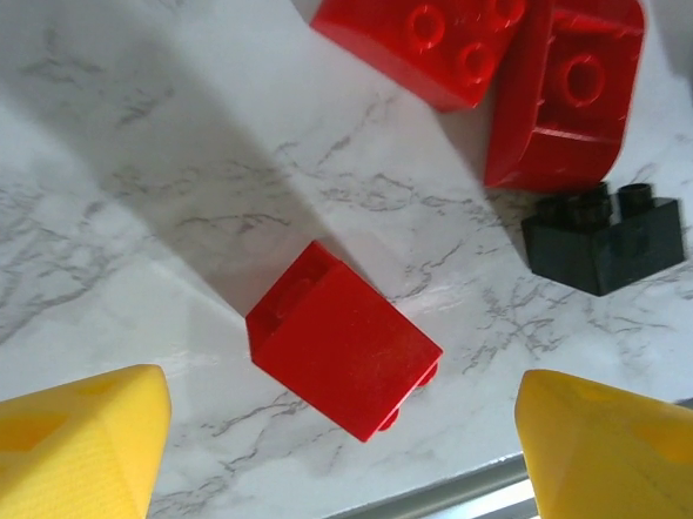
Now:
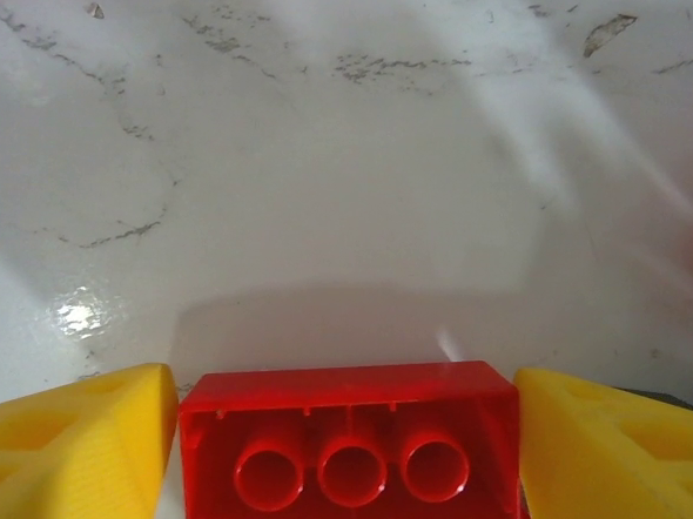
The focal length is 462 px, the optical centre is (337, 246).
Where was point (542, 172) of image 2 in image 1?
out of view
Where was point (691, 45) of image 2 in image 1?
out of view
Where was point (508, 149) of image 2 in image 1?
out of view
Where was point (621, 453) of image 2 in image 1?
on the gripper
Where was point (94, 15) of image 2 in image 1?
out of view
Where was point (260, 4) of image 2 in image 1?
out of view
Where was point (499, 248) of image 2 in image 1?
out of view
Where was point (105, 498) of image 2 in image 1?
on the gripper
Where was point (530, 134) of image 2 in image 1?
out of view
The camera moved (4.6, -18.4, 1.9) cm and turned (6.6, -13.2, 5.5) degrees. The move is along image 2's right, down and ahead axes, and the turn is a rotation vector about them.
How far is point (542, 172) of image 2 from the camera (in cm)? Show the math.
Match in image 1: out of view, so can't triangulate
Estimated depth ≈ 10.7 cm
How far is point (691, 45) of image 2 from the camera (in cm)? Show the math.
Match in image 1: out of view, so can't triangulate
Estimated depth ≈ 10.6 cm
